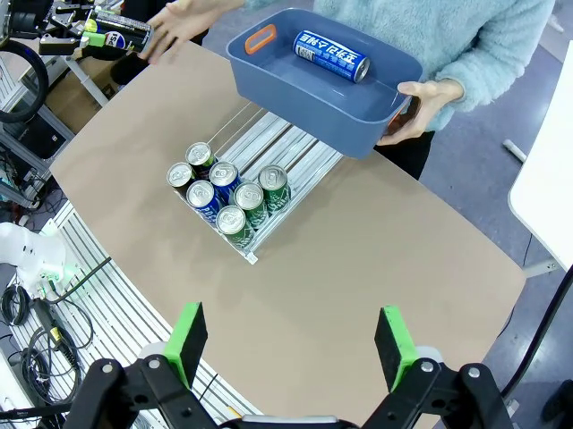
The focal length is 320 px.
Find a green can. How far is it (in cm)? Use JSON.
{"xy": [273, 179], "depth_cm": 55.8}
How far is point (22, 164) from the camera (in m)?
1.558
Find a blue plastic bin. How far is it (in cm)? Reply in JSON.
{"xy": [305, 102], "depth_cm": 43.5}
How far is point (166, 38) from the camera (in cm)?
48.4
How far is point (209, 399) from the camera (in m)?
0.695
